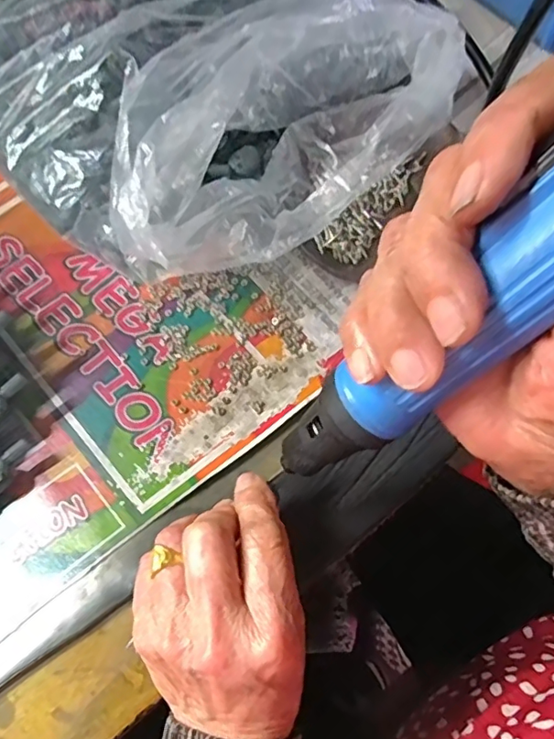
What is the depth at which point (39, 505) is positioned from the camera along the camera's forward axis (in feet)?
0.917

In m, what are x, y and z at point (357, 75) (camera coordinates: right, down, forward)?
(0.046, -0.162, 0.380)

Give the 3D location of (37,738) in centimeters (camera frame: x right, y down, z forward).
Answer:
(-11.7, 17.8, 22.2)

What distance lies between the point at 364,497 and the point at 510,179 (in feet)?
0.563

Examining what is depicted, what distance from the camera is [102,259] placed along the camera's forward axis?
34.6cm

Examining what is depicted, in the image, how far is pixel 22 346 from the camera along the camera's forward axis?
1.072 feet

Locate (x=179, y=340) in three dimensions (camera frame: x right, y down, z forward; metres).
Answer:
(-0.058, -0.010, 0.327)

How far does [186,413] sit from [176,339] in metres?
0.047

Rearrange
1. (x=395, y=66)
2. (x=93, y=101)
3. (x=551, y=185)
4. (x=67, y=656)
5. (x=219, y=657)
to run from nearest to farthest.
(x=551, y=185) → (x=219, y=657) → (x=67, y=656) → (x=93, y=101) → (x=395, y=66)

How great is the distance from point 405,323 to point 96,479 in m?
0.195

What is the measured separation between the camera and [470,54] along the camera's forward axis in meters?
0.417

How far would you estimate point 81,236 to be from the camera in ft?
1.140

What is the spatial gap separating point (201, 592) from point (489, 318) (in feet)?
0.441

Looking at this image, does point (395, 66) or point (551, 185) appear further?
point (395, 66)

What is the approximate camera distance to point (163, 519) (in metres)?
0.271

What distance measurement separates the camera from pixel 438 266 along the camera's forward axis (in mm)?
153

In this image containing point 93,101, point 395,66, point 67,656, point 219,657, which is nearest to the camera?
point 219,657

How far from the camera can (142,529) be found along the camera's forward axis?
0.880 feet

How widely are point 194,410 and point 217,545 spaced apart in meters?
0.118

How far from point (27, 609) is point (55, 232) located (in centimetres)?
22.7

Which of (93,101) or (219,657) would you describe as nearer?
(219,657)

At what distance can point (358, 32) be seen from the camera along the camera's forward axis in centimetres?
37.8
